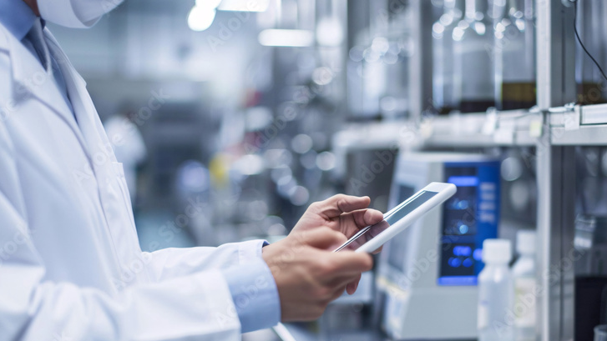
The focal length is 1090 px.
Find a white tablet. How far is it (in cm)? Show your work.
Location: (399, 218)
Edges: (335, 250), (452, 184)
Span in pixels = sqrt((452 - 335)**2 + (250 - 184)**2) = 134 px
Actual span ~ 16.2 cm
Distance = focal length * actual span / span in pixels = 1090 * 16.2 / 134 = 131.8 cm
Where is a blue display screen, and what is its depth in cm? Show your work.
Location: (468, 220)
Edges: (456, 284), (480, 162)
Span in pixels = sqrt((480 - 456)**2 + (284 - 162)**2) = 124 px
Actual span ~ 20.8 cm
Distance = focal length * actual span / span in pixels = 1090 * 20.8 / 124 = 182.8 cm
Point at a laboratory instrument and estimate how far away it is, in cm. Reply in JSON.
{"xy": [439, 250], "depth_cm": 182.8}
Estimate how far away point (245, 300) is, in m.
1.167
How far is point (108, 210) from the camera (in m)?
1.263
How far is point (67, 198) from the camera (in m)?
1.189
